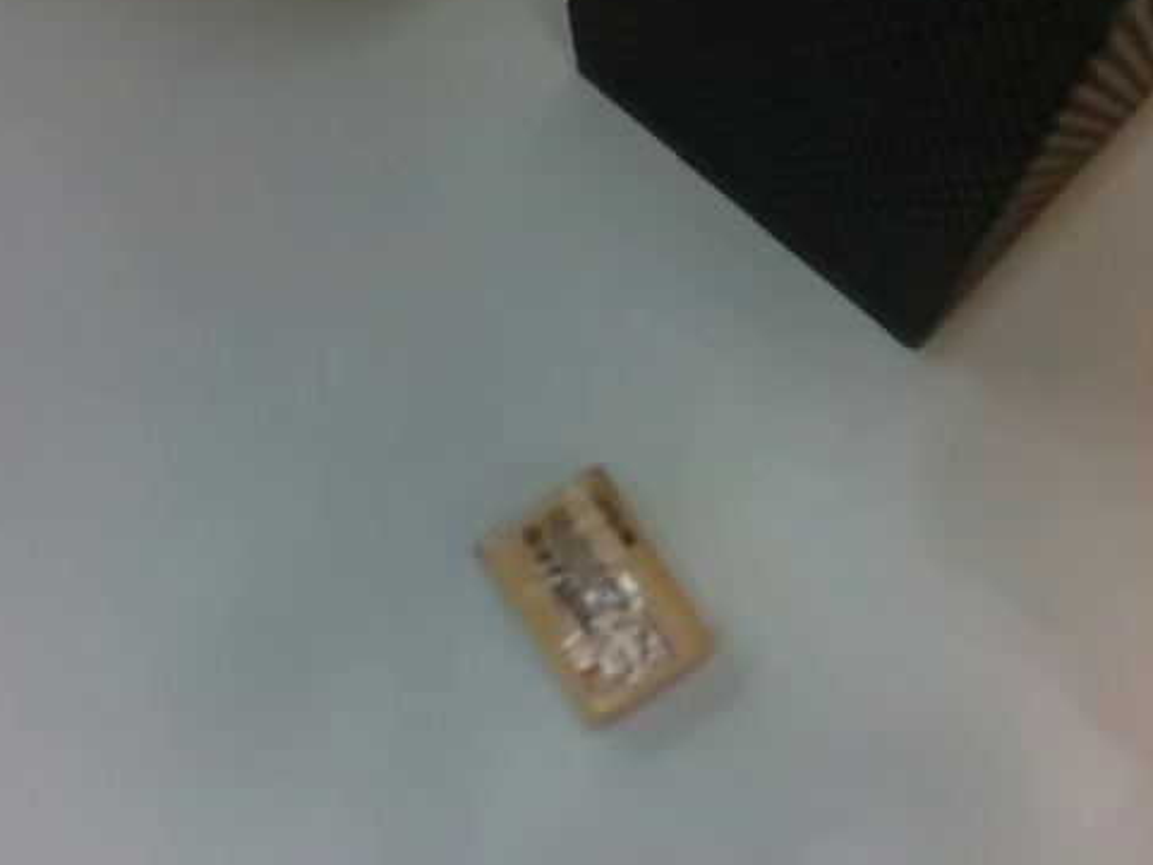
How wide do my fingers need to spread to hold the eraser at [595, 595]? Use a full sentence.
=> Measured across, the eraser at [595, 595] comes to 21 millimeters.
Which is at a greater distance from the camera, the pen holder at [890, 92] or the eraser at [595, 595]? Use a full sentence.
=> Of the pen holder at [890, 92] and the eraser at [595, 595], the one with the larger depth is the eraser.
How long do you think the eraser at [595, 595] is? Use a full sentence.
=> Measured along its longest side, the eraser at [595, 595] is about 32 millimeters.
